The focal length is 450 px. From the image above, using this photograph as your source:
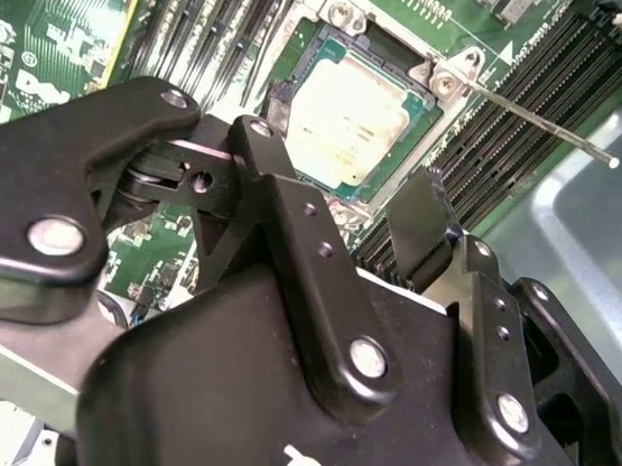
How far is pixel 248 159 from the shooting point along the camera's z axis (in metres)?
0.104

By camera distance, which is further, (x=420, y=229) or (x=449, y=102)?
(x=449, y=102)

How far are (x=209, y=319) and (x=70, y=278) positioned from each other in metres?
0.019

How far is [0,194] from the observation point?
6.1 centimetres

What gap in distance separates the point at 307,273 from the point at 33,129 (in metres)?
0.052

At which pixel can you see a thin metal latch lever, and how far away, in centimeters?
[557,131], 12.1 centimeters

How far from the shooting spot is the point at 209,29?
0.507 ft

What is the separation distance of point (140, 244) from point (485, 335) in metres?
0.175

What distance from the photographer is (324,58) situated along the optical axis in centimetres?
15.8

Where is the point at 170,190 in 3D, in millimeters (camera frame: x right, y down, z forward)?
(-33, -10, 105)

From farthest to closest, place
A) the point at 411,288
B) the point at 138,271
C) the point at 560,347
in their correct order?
the point at 138,271 → the point at 411,288 → the point at 560,347

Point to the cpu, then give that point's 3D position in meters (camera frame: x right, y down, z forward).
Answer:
(350, 112), at (0.015, -0.046, 0.168)

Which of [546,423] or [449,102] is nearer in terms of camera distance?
[546,423]

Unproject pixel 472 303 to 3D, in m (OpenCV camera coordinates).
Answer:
(0.035, 0.015, 0.097)

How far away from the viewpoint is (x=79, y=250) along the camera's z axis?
0.062 meters

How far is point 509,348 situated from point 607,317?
0.083m

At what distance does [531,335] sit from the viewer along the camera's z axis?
11.5 centimetres

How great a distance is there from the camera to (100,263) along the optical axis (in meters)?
0.064

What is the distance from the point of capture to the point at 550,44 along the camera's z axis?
155mm
